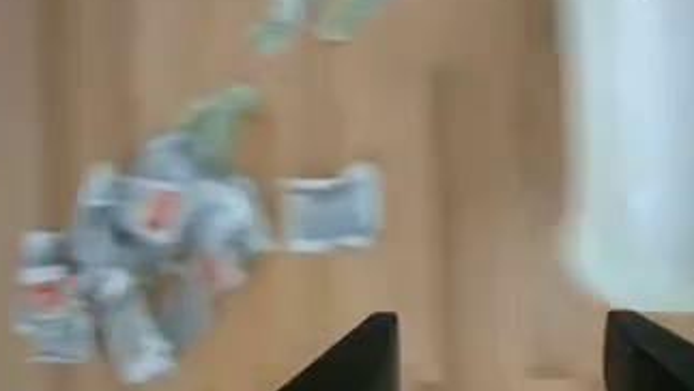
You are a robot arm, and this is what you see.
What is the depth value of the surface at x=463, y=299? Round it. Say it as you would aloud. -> Thirteen inches
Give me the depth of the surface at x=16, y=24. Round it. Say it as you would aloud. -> Nineteen inches
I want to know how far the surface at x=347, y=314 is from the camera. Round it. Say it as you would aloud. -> Fourteen inches
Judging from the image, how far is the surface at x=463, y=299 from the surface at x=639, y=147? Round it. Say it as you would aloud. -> Four inches
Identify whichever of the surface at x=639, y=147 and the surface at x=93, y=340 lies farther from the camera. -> The surface at x=93, y=340
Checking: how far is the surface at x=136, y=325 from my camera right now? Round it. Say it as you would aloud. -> Fifteen inches
